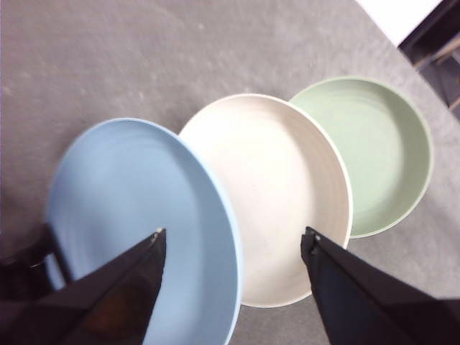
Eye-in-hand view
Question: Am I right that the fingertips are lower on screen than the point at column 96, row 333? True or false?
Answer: False.

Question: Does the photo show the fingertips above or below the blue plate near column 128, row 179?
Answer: Below.

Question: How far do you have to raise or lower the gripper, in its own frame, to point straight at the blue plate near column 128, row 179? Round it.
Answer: 3 cm down.

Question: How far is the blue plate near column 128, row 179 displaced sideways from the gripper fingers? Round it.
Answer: 9 cm to the left.

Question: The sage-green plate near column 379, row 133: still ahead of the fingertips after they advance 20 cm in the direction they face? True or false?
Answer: True.

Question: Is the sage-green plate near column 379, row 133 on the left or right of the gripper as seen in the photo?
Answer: Right.

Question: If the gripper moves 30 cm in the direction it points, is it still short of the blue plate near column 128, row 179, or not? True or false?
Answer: False.

